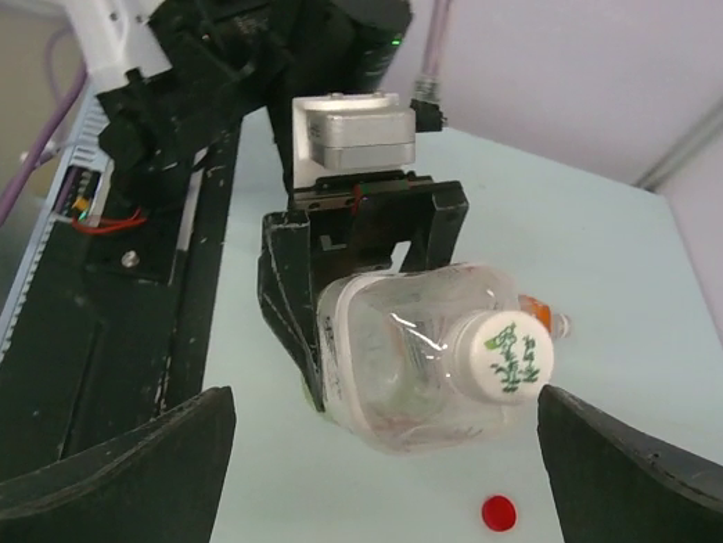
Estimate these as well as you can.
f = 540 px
open gripper how much for the white cap @ (x=500, y=359)?
3.3 centimetres

Camera-to-white cap @ (x=500, y=359) range?
16.8 centimetres

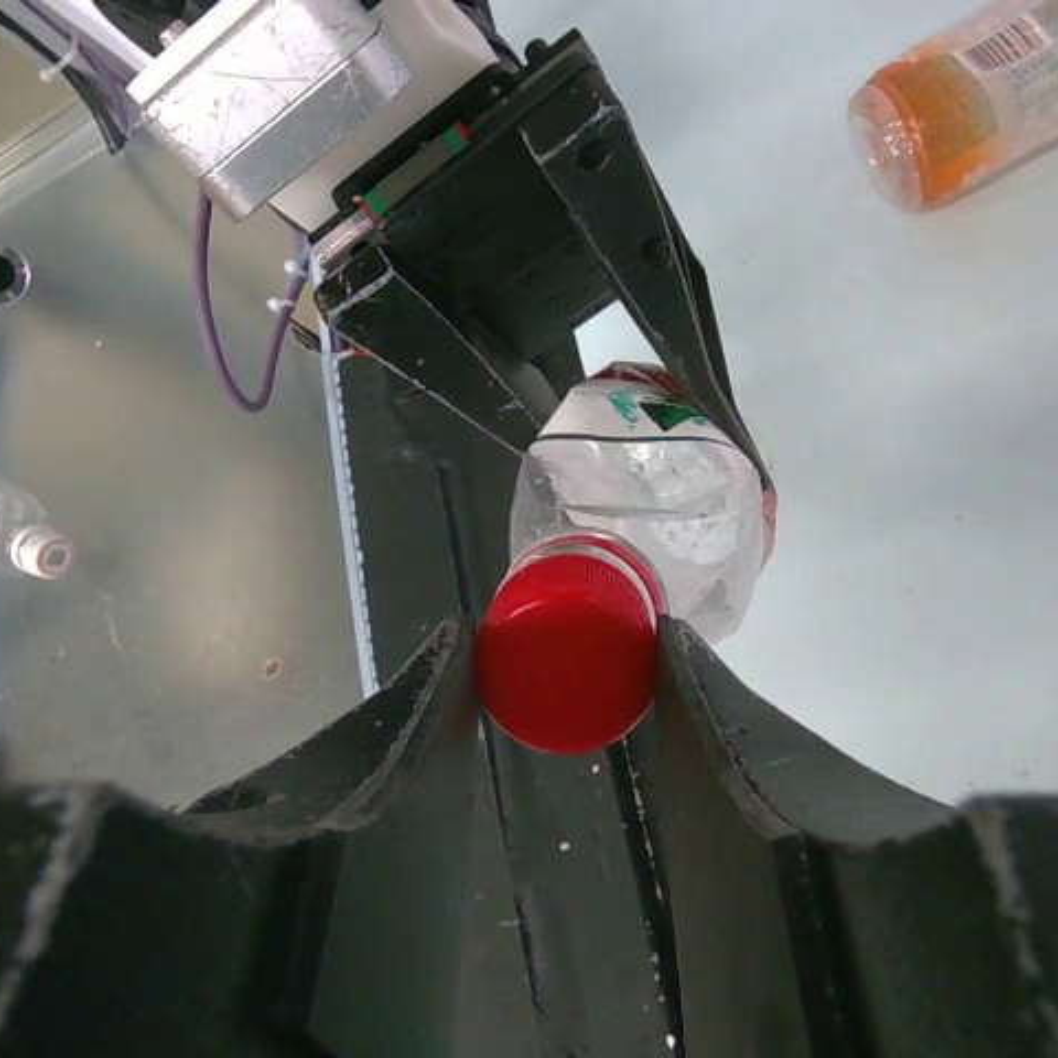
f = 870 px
open gripper how much for the red cap @ (x=563, y=660)?
2.5 centimetres

Camera-to-red cap @ (x=563, y=660) range?
13.7 centimetres

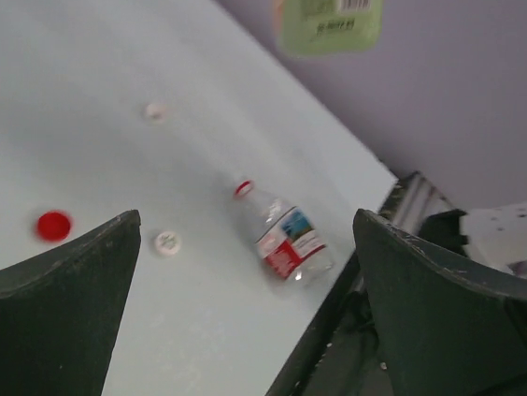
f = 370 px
open gripper how much for the label @ (x=291, y=241)?
7.2 centimetres

Camera-to-white bottle cap @ (x=167, y=242) range?
43.0 centimetres

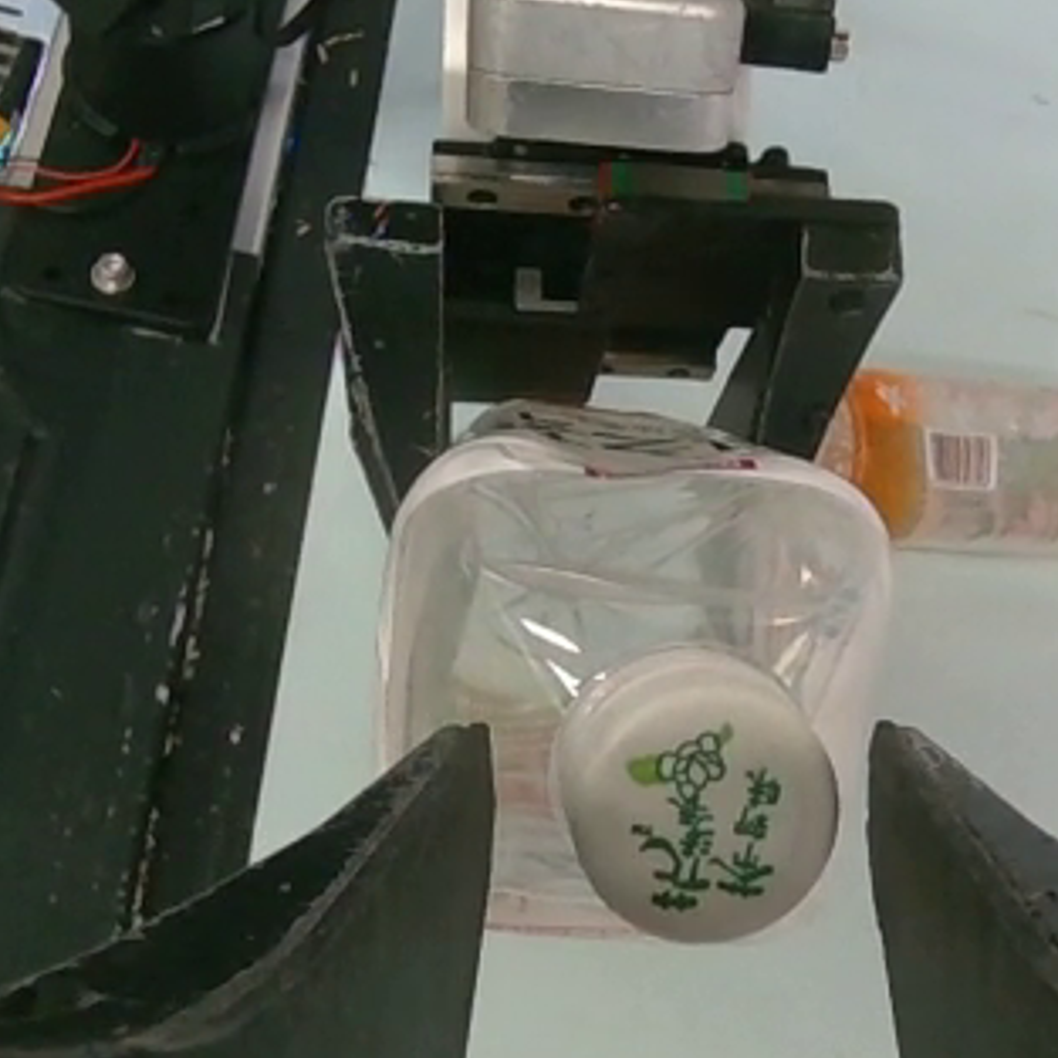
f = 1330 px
Camera-to-white cap @ (x=691, y=768) range?
14.7 centimetres

